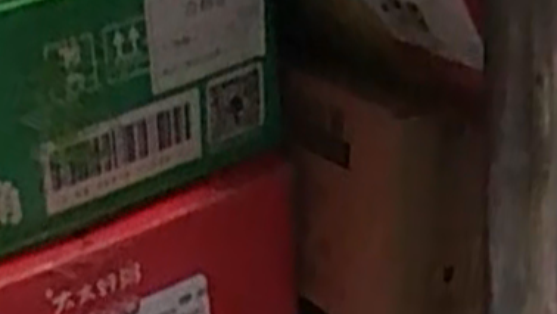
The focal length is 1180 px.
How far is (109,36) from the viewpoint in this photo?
527 mm

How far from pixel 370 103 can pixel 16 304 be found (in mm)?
198

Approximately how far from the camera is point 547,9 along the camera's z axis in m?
0.62

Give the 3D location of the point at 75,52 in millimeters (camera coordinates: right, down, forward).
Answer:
(-91, -47, 522)

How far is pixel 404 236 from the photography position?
628 mm

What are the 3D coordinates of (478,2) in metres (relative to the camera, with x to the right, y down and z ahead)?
(0.098, -0.076, 0.591)

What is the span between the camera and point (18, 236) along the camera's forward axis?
55.1 cm

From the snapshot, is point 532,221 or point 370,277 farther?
point 370,277

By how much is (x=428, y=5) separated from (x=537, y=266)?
0.469ft

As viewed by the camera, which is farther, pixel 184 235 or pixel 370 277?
pixel 370 277

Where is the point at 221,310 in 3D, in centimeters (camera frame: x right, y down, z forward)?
(-3.0, 8.2, 63.0)

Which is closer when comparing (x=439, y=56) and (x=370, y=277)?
(x=439, y=56)

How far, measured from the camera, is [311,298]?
0.67 m

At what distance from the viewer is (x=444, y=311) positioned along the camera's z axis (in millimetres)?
650

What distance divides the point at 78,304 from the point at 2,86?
0.12 m

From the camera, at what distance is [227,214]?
0.59m

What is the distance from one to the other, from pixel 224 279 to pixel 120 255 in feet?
0.24

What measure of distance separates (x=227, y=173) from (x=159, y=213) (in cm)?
4.0

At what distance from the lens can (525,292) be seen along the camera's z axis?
0.60 metres

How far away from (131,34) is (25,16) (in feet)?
0.17

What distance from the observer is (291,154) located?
0.64 meters
